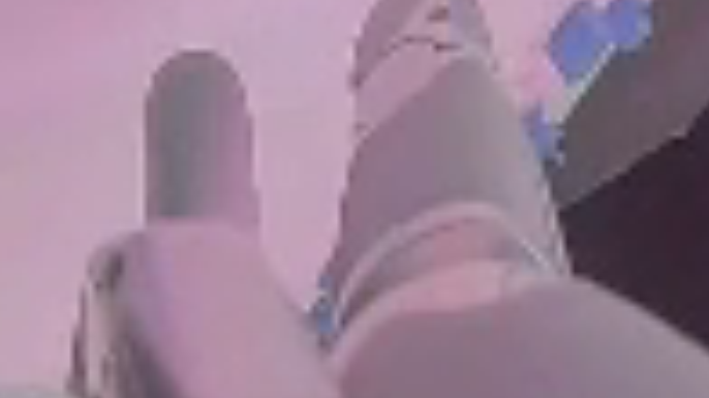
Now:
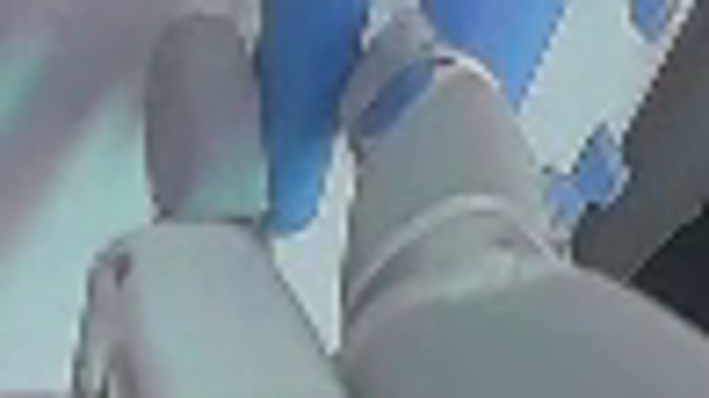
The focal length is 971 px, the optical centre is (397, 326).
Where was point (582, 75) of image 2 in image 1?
out of view
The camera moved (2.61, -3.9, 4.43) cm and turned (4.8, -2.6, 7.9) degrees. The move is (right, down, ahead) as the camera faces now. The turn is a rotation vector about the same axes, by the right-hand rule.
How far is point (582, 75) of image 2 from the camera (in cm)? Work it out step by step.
Same point in image 1: out of view, so can't triangulate
Estimated depth ≈ 28.5 cm
